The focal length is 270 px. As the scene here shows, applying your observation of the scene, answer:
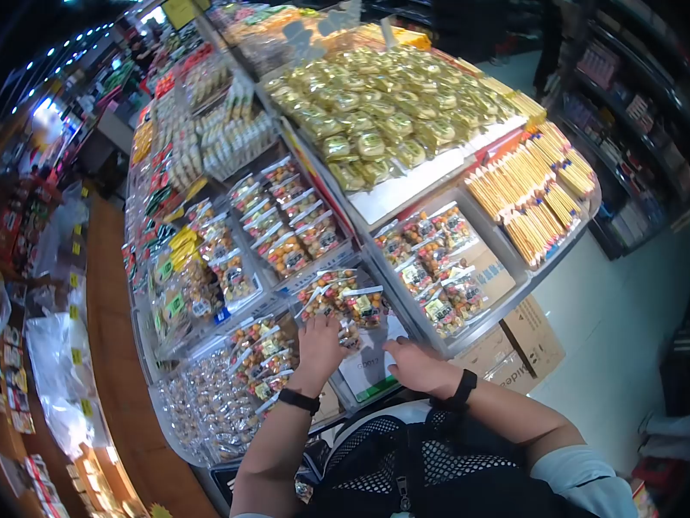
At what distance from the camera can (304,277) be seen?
56.7 centimetres

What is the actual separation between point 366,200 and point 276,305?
31.5 cm

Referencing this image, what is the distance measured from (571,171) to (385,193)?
1.820 feet

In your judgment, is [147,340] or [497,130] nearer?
[497,130]

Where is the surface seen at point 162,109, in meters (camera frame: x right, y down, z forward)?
(-0.732, -0.606, 0.755)

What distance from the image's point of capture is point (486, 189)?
551 millimetres

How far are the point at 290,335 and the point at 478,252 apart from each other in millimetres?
504

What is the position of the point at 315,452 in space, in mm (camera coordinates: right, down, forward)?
(-77, 524, 578)

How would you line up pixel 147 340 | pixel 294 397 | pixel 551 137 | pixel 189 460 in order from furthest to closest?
pixel 147 340, pixel 551 137, pixel 189 460, pixel 294 397

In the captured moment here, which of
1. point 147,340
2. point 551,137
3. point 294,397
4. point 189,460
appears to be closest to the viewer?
point 294,397

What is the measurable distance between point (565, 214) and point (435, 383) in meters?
0.54

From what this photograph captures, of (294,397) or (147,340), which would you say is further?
(147,340)

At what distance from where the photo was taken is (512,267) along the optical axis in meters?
0.54

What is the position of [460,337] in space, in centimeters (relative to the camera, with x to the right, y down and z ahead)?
(24.3, 16.4, 50.4)

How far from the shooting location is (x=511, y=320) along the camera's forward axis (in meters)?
0.88

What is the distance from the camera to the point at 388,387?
54.4 centimetres

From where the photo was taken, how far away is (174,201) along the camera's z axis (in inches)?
22.10

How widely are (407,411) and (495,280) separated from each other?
1.177 ft

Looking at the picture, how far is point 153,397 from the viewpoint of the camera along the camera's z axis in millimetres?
574

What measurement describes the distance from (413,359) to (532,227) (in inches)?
16.52

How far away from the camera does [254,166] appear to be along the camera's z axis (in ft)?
2.02

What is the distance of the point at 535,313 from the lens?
0.88 m
